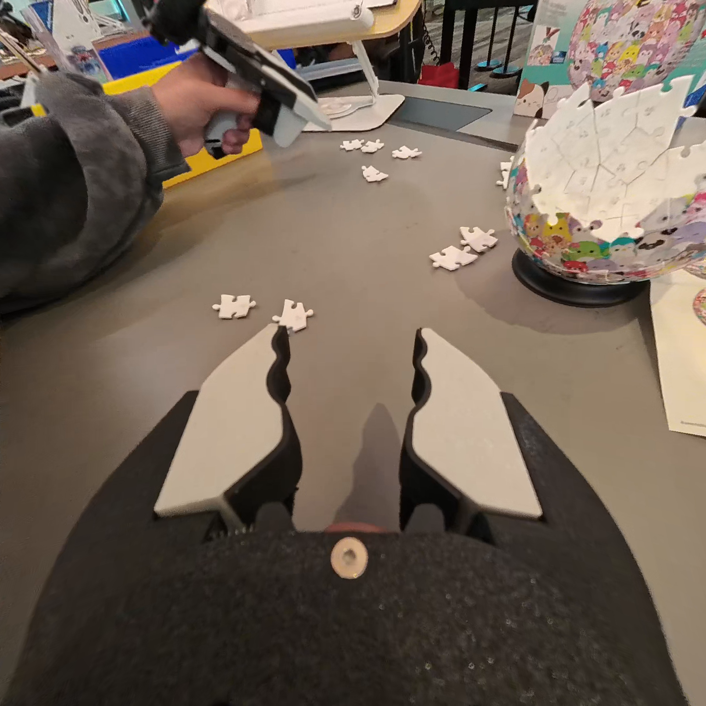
Q1. Camera-to-spot at (91,584) range? No need to be exact. Write numbers in words.
A1. five centimetres

Q2. What distance separates the spot at (332,478) from the spot at (253,472)? No need to be exact. Write numbers in words.
A2. eleven centimetres

Q3. From where this photo was taken, how far away is the spot at (142,231)? No need to be exact. Write numbers in words.
A3. thirty-eight centimetres

Q4. Estimate the distance from the camera to the spot at (332,478). No need to be exact. Write numbers in words.
A4. seventeen centimetres

Q5. In terms of distance to the camera, which is greater: the spot at (368,490) or the spot at (137,155)?
A5. the spot at (137,155)

Q6. The spot at (562,296) vs the spot at (253,472): is the first one nearer the camera? Answer yes or no.
A6. no

Q7. The spot at (142,231) and the spot at (562,296): distance? No need to be exact. Write numbers in words.
A7. forty-seven centimetres

